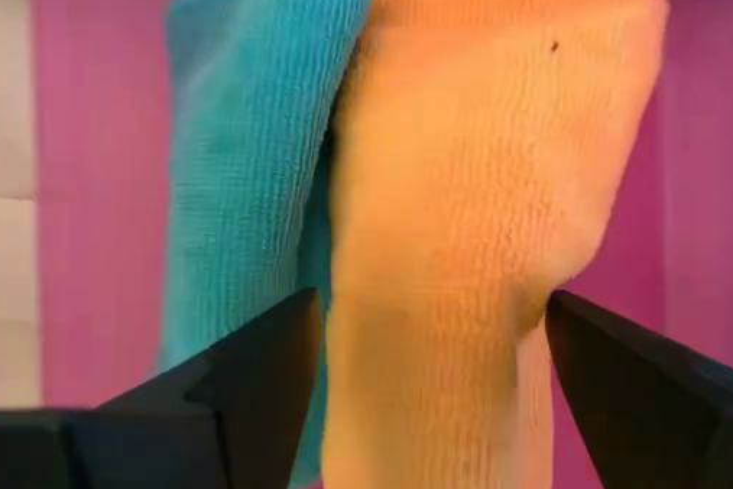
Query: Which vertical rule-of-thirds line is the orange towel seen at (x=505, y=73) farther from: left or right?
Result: left
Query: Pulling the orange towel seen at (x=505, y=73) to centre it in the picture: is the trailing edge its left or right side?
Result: right
